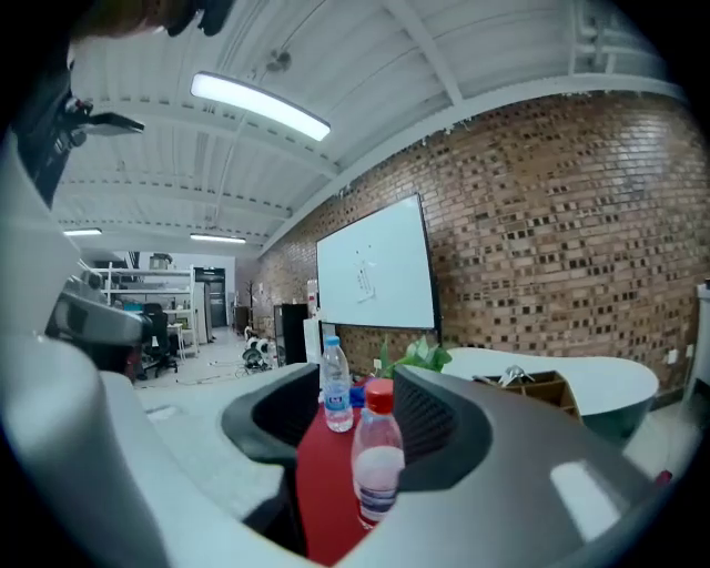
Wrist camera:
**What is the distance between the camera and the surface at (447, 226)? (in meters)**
Roughly 1.179 meters from the viewpoint.

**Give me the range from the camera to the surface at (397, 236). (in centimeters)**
The camera is 114.5 centimeters from the surface at (397, 236).

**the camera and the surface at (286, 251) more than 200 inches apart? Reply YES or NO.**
NO

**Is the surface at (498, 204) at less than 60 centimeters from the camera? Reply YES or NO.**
NO

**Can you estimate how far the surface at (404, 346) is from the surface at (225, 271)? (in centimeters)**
Looks like 711.7 centimeters.

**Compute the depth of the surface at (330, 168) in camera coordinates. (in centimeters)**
About 205.5 centimeters.

